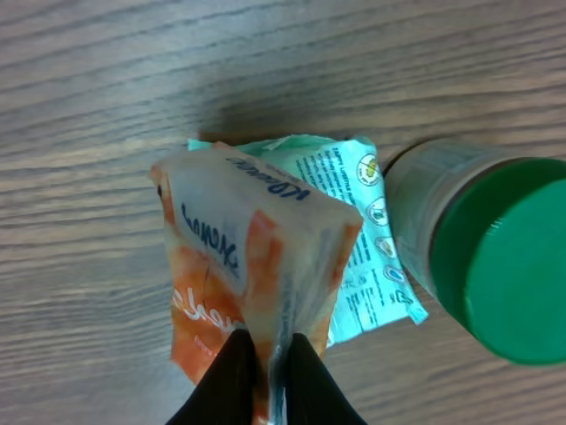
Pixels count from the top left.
Taking the surface at x=156, y=315 as the closer one, how much farther is the surface at x=436, y=401?
=> 4.1 centimetres
Taking the surface at x=448, y=226 as the closer one, how much farther is the surface at x=317, y=61?
=> 3.7 centimetres
What is the Euclidean distance between the surface at x=156, y=315 and the surface at x=317, y=61?
=> 15.2 centimetres
Could you estimate how far the surface at x=254, y=98 is from the camera?
=> 17.5 centimetres
What is the depth value of the surface at x=120, y=194?
=> 18.1 centimetres
Find the depth of the surface at x=229, y=78.
=> 17.1 centimetres
